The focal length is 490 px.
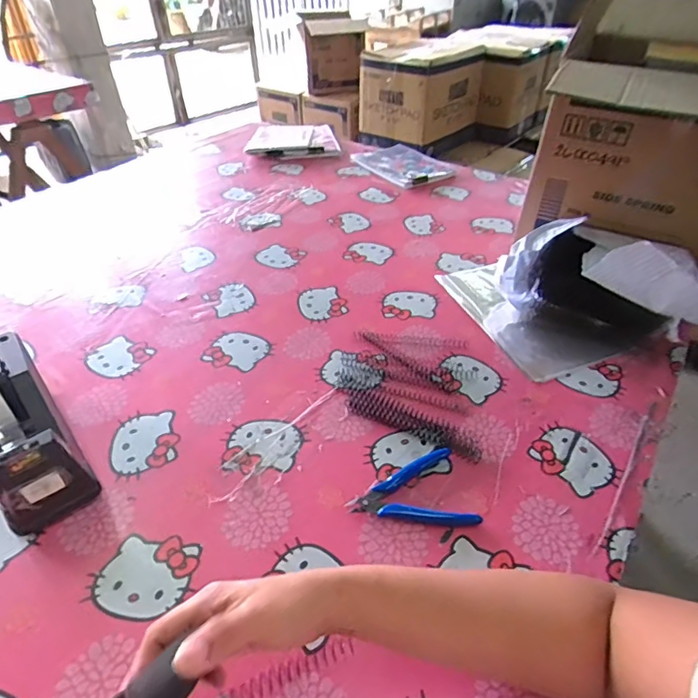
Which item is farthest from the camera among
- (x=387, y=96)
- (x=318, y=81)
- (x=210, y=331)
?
(x=318, y=81)

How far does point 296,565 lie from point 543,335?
0.47 m

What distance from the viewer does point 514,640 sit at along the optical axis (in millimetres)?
334

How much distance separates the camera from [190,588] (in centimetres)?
42.4

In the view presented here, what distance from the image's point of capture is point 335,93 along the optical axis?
2.23 metres

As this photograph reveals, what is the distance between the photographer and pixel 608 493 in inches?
19.56

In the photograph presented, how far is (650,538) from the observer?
131.8 cm

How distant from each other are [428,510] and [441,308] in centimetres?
34.5

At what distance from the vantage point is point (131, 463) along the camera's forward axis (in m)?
0.52

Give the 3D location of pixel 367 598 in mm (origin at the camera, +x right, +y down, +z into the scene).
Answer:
(12, 169, 332)

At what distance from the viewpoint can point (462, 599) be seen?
13.27 inches

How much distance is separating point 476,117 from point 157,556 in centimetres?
245.0

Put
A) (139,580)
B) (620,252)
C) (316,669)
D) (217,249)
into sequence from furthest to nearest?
(217,249) → (620,252) → (139,580) → (316,669)

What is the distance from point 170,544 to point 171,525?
2.0cm

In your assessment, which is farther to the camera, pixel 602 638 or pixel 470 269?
pixel 470 269

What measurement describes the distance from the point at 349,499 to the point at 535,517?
0.18 metres

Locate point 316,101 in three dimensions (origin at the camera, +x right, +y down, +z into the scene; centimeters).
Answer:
(-15.3, -117.2, 232.0)

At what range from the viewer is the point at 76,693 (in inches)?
14.35

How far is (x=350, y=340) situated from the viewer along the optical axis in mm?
669

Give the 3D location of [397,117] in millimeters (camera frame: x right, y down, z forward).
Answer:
(197, -943, 2001)

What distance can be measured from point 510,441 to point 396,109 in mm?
1806

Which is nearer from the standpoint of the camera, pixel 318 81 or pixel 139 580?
pixel 139 580

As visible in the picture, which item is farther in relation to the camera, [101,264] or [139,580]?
[101,264]
